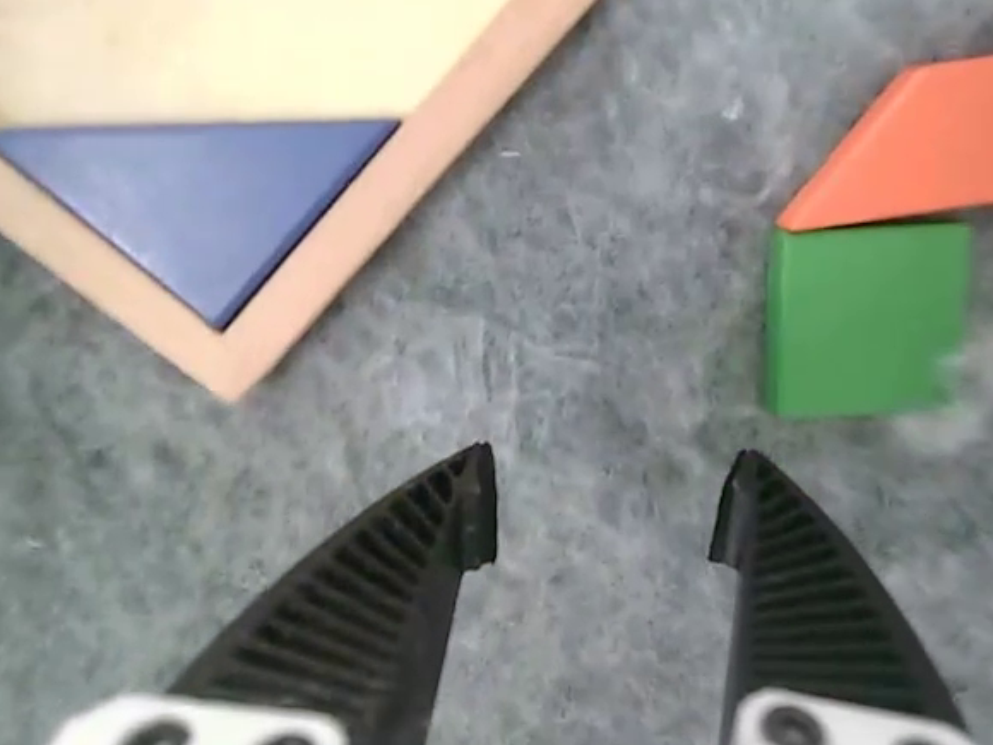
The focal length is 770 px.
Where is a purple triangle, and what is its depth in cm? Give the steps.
Location: (199, 196)
Opposite edges: (195, 125), (200, 315)
Size in pixels = sqrt((200 - 195)**2 + (315 - 125)**2) = 190 px
Physical size ~ 3.2 cm
Distance = focal length * physical size / size in pixels = 770 * 3.2 / 190 = 13.0 cm
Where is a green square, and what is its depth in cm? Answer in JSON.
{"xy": [865, 314], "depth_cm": 14.2}
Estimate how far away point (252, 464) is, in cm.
15.2
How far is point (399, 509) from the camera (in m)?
0.109
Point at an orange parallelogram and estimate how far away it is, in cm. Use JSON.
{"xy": [952, 137], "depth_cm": 13.4}
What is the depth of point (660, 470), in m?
0.157
